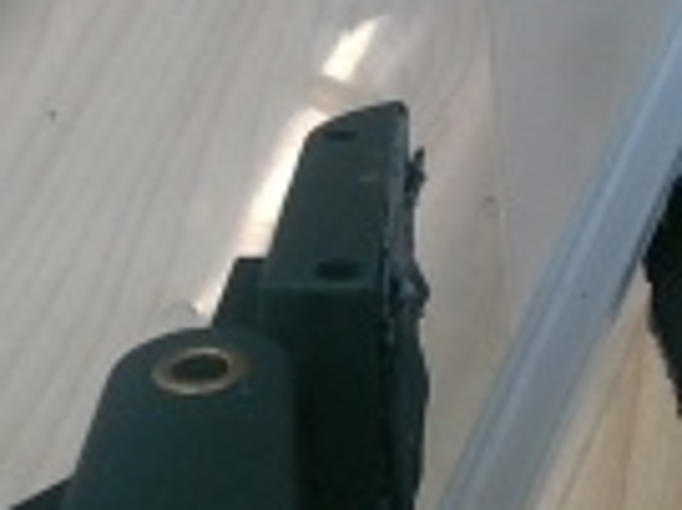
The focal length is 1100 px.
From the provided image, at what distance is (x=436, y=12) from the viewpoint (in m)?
0.214

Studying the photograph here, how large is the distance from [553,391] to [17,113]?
0.155 meters

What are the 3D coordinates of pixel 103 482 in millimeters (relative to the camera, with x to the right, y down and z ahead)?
(-14, 13, 68)

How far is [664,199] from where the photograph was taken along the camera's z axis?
0.096 m

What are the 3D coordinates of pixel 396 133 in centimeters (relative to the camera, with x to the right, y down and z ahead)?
(0.6, -1.2, 10.8)

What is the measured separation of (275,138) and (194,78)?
22 mm

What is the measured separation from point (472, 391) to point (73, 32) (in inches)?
4.37

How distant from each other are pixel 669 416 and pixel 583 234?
8.9cm

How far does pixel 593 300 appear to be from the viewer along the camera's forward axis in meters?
0.092

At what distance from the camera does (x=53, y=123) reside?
0.216 meters

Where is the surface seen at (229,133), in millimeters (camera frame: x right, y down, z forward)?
(-20, -23, 208)

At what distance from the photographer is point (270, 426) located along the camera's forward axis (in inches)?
2.82

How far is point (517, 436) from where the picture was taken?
0.090 metres

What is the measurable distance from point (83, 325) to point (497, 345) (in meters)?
0.071

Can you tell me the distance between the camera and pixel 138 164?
20.9 cm

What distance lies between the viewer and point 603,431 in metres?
0.171

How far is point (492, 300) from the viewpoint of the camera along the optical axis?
0.605 feet
